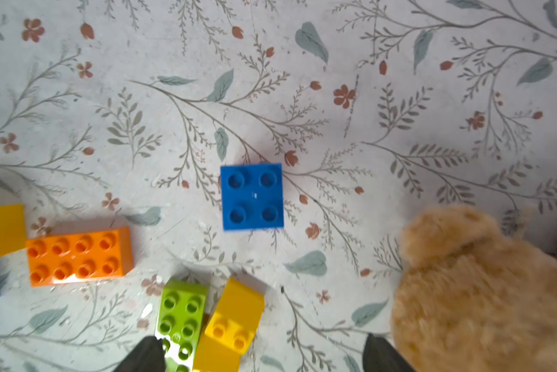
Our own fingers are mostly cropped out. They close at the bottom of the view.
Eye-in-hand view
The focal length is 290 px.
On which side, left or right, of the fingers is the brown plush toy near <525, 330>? Right.
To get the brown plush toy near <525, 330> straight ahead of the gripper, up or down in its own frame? Down.
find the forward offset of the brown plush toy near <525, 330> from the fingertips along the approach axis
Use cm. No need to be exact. 4 cm.
